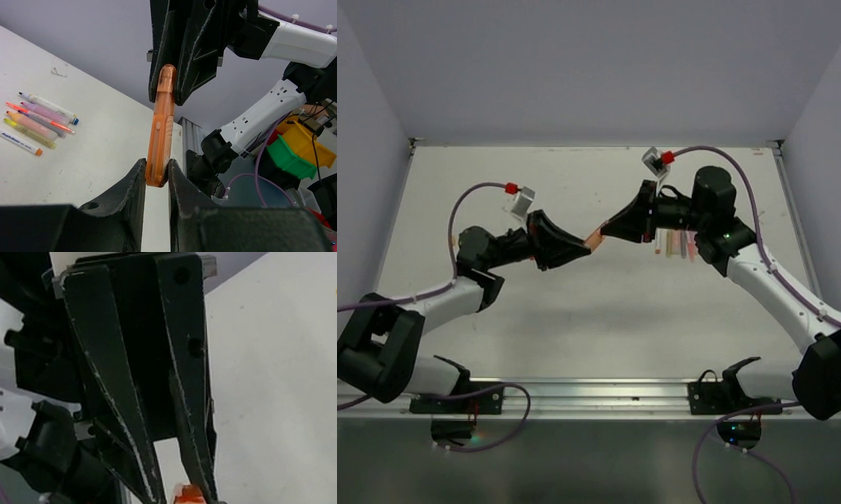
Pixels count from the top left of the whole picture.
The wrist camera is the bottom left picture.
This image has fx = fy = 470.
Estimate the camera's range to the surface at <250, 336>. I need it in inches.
The camera is 24.8 in from the surface at <250, 336>.

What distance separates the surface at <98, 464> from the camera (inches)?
I'd say 22.9 in.

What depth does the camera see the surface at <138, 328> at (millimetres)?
I'd estimate 224 mm.

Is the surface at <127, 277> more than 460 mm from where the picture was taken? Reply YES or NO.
NO.

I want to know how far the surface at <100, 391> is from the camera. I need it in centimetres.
About 22.7 cm from the camera.

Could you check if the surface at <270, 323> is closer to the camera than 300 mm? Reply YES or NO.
NO.

